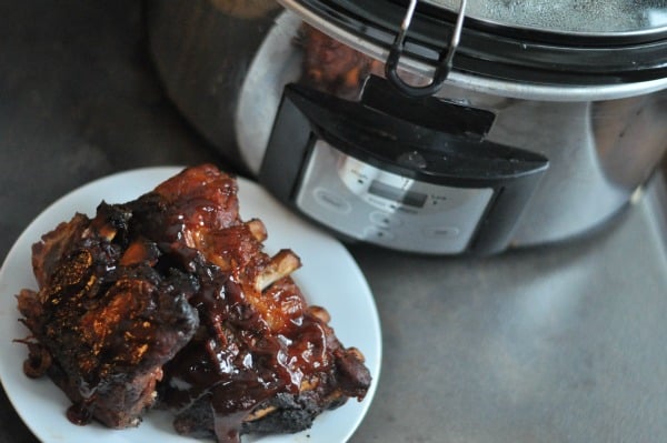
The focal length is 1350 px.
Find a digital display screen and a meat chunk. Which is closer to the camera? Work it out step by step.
Digital display screen: pixel (397, 194), depth ≈ 86.5 cm
Meat chunk: pixel (105, 319), depth ≈ 75.9 cm
Compare the depths: 75.9 < 86.5
Closer to the camera: meat chunk
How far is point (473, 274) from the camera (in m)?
0.961
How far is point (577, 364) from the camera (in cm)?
92.9
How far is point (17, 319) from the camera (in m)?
0.817
